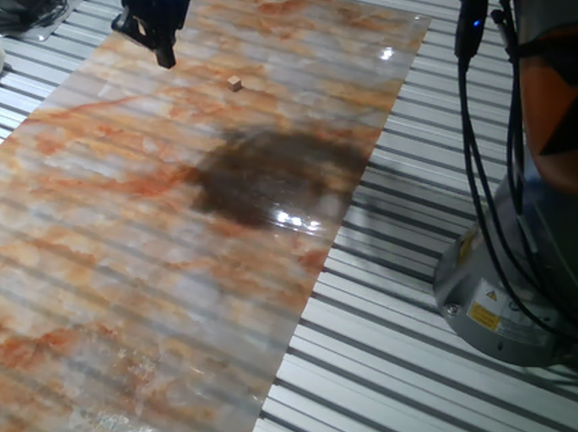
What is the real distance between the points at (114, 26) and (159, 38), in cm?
6.4
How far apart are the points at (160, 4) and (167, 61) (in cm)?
7.8
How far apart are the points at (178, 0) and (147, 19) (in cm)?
6.3
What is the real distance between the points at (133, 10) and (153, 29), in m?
0.042
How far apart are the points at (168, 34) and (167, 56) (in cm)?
2.9
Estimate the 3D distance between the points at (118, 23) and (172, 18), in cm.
7.9
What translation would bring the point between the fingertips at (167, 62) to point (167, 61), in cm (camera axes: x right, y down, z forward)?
0.2, 0.2, -1.7
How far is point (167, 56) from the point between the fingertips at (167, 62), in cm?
2.1
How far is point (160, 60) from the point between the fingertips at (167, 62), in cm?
2.3
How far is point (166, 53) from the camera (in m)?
0.824
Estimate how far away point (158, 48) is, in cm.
81.3
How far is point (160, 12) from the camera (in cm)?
78.8
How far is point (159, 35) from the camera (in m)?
0.799
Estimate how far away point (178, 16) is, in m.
0.817
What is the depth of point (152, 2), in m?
0.759
